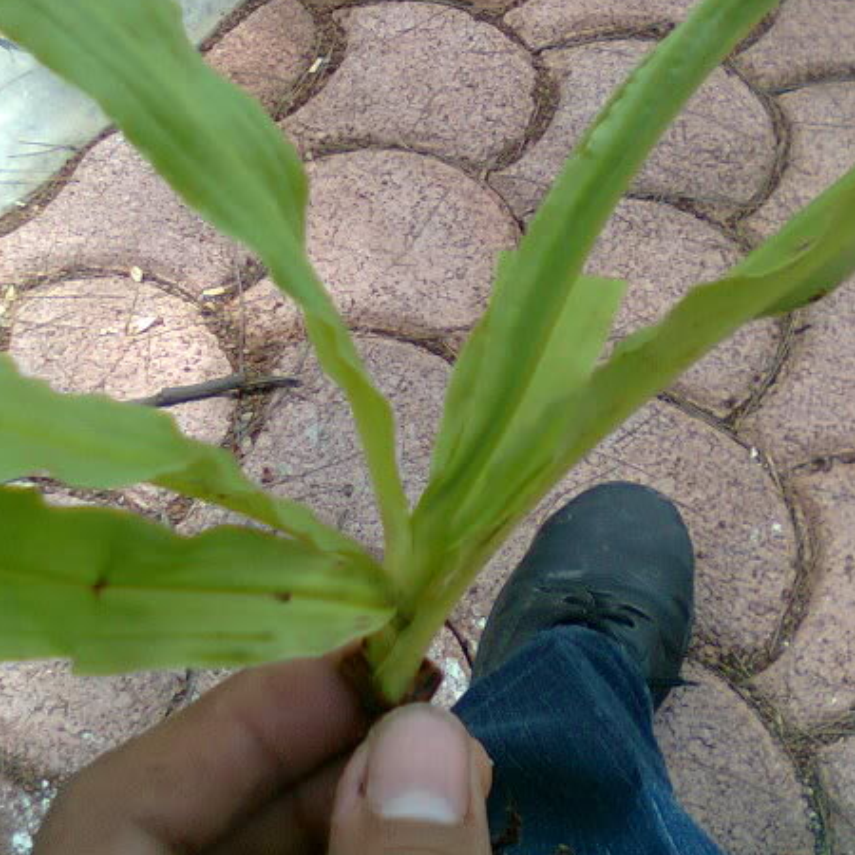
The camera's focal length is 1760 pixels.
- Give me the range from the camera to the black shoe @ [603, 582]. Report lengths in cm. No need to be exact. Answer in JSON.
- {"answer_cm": 87}
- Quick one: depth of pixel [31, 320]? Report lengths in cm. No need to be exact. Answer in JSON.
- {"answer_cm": 94}
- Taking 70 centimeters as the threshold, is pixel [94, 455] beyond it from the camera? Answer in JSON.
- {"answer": false}
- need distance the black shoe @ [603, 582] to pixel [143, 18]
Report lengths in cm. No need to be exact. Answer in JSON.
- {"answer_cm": 44}
